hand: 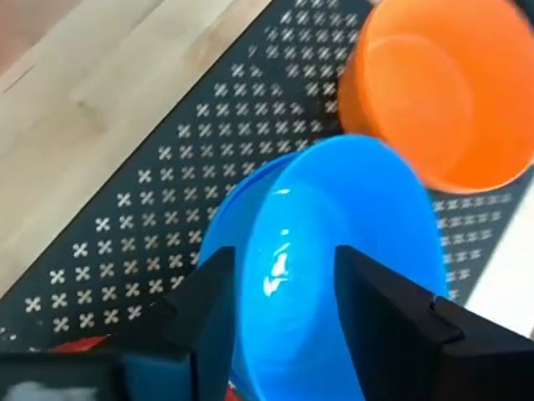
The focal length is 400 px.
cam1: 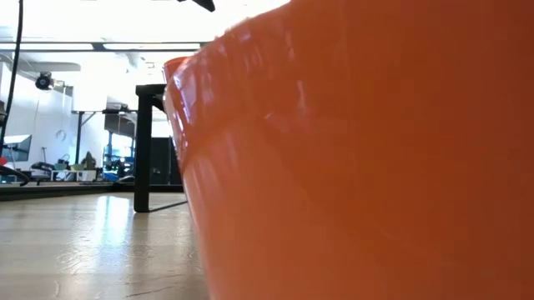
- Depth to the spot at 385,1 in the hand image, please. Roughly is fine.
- 20 cm
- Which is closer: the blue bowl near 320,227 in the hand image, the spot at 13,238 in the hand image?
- the blue bowl near 320,227 in the hand image
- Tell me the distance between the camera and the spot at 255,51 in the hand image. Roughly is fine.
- 24 cm
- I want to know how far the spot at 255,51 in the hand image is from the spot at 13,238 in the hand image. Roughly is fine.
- 23 cm
